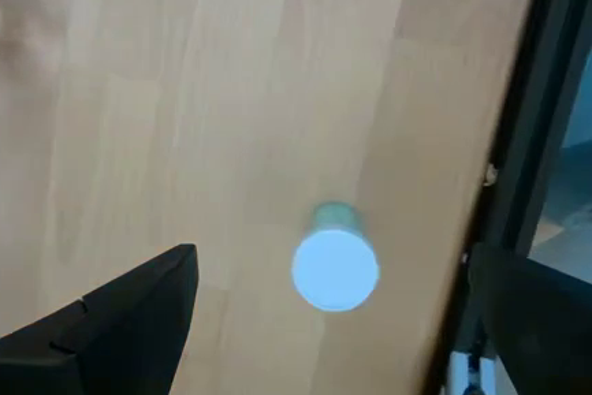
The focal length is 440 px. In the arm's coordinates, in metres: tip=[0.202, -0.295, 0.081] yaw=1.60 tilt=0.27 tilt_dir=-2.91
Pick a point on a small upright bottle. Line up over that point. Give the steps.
Small upright bottle: pixel (337, 268)
Spot straight below the gripper: (327, 245)
Error right in the picture ≈ 0.003 m
Error up in the picture ≈ -0.008 m
Picture right, in the arm's axes = (cos(yaw), sin(yaw)) = (cos(1.60), sin(1.60)) = (-0.029, 1.000)
Picture up, in the arm's axes = (-sin(yaw), cos(yaw)) = (-1.000, -0.029)
Move = error right · picture right + error up · picture up = 0.003 · (-0.029, 1.000) + (-0.008) · (-1.000, -0.029) = (0.008, 0.003) m
New position = tip + move = (0.202, -0.295) + (0.008, 0.003) = (0.210, -0.292) m
Length of the move = √(0.008² + 0.003²) = 0.009 m
Lined up already (within 0.02 m)? 0.009 < 0.02, so yes
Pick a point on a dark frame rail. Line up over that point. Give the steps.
Dark frame rail: pixel (525, 145)
Spot straight below the gripper: (327, 245)
Error right in the picture ≈ 0.083 m
Error up in the picture ≈ 0.031 m
Picture right, in the arm's axes = (cos(yaw), sin(yaw)) = (cos(1.60), sin(1.60)) = (-0.029, 1.000)
Picture up, in the arm's axes = (-sin(yaw), cos(yaw)) = (-1.000, -0.029)
Move = error right · picture right + error up · picture up = 0.083 · (-0.029, 1.000) + 0.031 · (-1.000, -0.029) = (-0.033, 0.082) m
New position = tip + move = (0.202, -0.295) + (-0.033, 0.082) = (0.169, -0.213) m
Length of the move = √((-0.033)² + 0.082²) = 0.088 m
Lined up already (within 0.02 m)? 0.088 ≥ 0.02, so no
